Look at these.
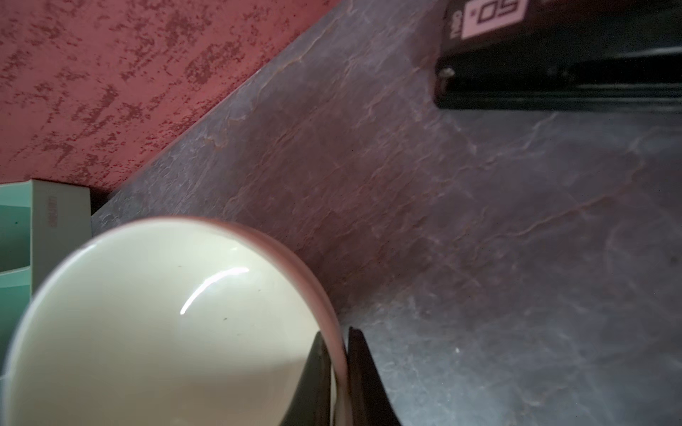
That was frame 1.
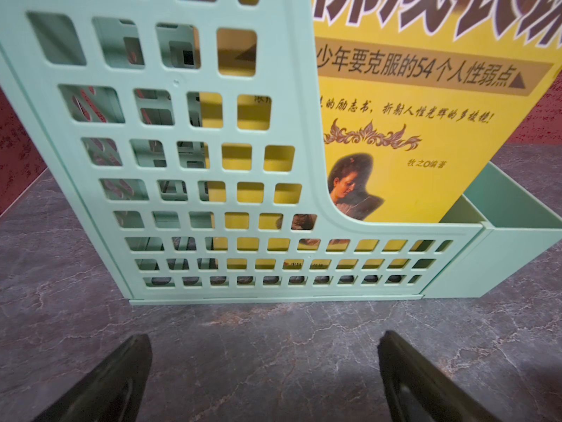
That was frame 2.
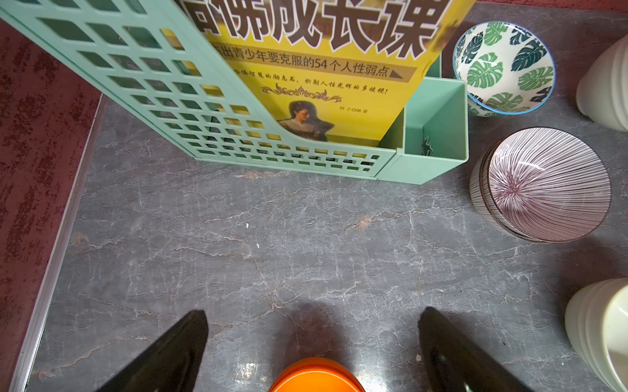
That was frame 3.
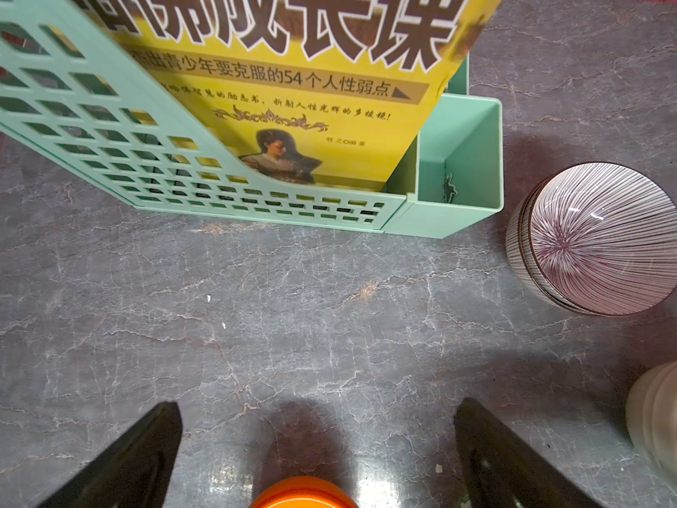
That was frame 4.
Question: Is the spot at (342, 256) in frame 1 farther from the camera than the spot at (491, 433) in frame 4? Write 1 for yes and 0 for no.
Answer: 1

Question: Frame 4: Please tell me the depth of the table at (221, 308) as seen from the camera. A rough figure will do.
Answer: 11 in

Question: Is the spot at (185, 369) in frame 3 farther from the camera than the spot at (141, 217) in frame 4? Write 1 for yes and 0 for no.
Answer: 0

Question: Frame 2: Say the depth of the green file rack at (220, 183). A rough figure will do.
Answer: 5 in

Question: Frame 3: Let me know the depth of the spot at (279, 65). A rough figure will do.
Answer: 6 in

